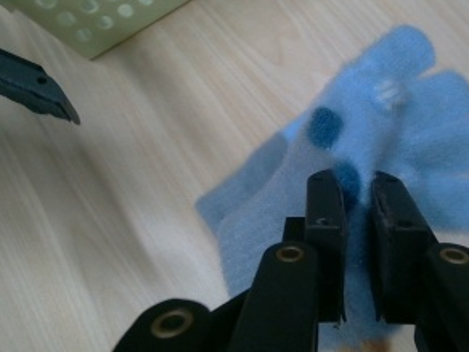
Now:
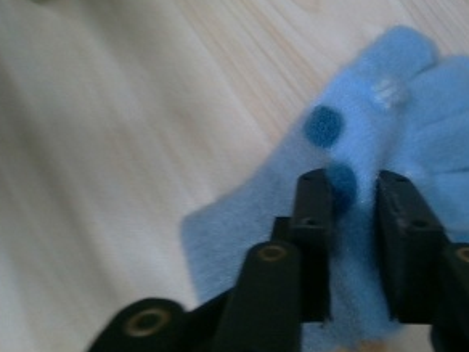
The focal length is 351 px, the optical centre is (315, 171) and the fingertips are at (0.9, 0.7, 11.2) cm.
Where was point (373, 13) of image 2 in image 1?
[318, 66]
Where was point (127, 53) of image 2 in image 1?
[154, 92]
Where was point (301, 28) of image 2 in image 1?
[271, 75]
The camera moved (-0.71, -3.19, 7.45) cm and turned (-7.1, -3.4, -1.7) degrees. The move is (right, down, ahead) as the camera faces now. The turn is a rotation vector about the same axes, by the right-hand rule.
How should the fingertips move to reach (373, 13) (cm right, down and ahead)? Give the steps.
Same point in image 1: (318, 66)
Lens distortion: small
With the camera's turn undone = (318, 66) rotated by (7.1, 3.4, 1.7) degrees = (343, 17)
Parallax in x = 343 − 373 = -30 px
Pixels from centre = 343 − 315 = 28 px
Depth = (focal length × move right − pixels from centre × move ahead) ÷ parallax = (351 × (-0.71) − 28 × 7.45) ÷ (-30) = (-249.21 − 208.6) ÷ (-30) = -457.81 ÷ (-30) = 15.3 cm
Right of the camera = (x − centre x) × depth ÷ focal length = (373 − 315) × 15.3 ÷ 351 = 2.5 cm
Down from the camera = (y − centre y) × depth ÷ focal length = (13 − 171) × 15.3 ÷ 351 = -6.9 cm
Offset = (right, down, depth) − fingertips = (2.5, -6.9, 15.3) − (0.9, 0.7, 11.2) = (1.6, -7.6, 4.1) cm
Between the fingers? no
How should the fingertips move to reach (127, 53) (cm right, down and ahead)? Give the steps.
Same point in image 1: (154, 92)
Lens distortion: small
With the camera's turn undone = (154, 92) rotated by (7.1, 3.4, 1.7) degrees = (176, 43)
Parallax in x = 176 − 127 = 49 px
Pixels from centre = 176 − 315 = -139 px
Depth = (focal length × move right − pixels from centre × move ahead) ÷ parallax = (351 × (-0.71) − (-139) × 7.45) ÷ 49 = (-249.21 − (-1035.55)) ÷ 49 = 786.34 ÷ 49 = 16.0 cm
Right of the camera = (x − centre x) × depth ÷ focal length = (127 − 315) × 16.0 ÷ 351 = -8.6 cm
Down from the camera = (y − centre y) × depth ÷ focal length = (53 − 171) × 16.0 ÷ 351 = -5.4 cm
Offset = (right, down, depth) − fingertips = (-8.6, -5.4, 16.0) − (0.9, 0.7, 11.2) = (-9.5, -6.1, 4.8) cm
Between the fingers? no
